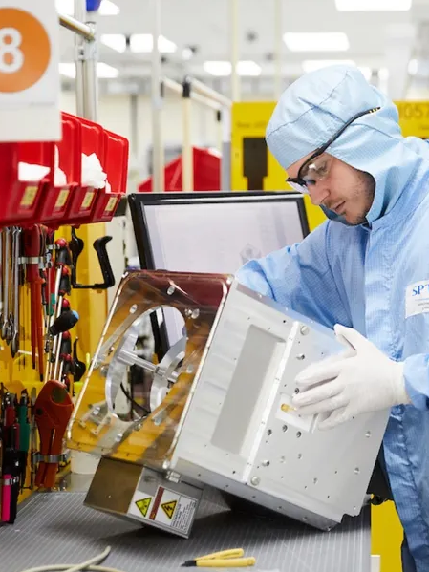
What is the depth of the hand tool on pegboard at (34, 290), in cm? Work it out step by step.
Opposite edges: (33, 227), (39, 375)
Physical size ≈ 31.0 cm
Size in pixels = sqrt((39 - 33)^2 + (375 - 227)^2) = 148 px
Focal length ≈ 870 px
Distance from the camera = focal length * physical size / size in pixels = 870 * 31.0 / 148 = 182.2 cm
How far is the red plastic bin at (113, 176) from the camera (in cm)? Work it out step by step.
Opposite edges: (118, 134), (104, 222)
Physical size ≈ 18.6 cm
Size in pixels = sqrt((118 - 104)^2 + (222 - 134)^2) = 89 px
Distance from the camera = focal length * physical size / size in pixels = 870 * 18.6 / 89 = 181.8 cm
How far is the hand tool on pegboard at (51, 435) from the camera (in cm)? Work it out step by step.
Opposite edges: (59, 382), (35, 486)
Physical size ≈ 23.5 cm
Size in pixels = sqrt((59 - 35)^2 + (486 - 382)^2) = 107 px
Distance from the camera = focal length * physical size / size in pixels = 870 * 23.5 / 107 = 191.1 cm
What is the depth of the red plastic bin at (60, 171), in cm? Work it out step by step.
Opposite edges: (74, 116), (46, 225)
Physical size ≈ 19.1 cm
Size in pixels = sqrt((74 - 46)^2 + (225 - 116)^2) = 113 px
Distance from the camera = focal length * physical size / size in pixels = 870 * 19.1 / 113 = 147.1 cm
